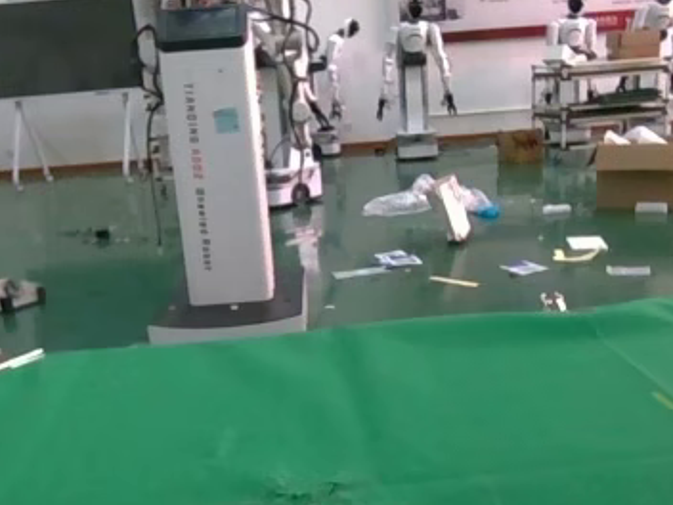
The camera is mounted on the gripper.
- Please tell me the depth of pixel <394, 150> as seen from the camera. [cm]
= 652.3
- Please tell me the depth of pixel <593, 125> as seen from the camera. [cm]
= 580.0
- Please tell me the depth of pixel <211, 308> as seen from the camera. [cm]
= 256.9
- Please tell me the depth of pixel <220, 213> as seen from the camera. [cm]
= 244.6
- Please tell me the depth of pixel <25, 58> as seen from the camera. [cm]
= 625.6
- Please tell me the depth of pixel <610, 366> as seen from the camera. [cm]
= 68.7
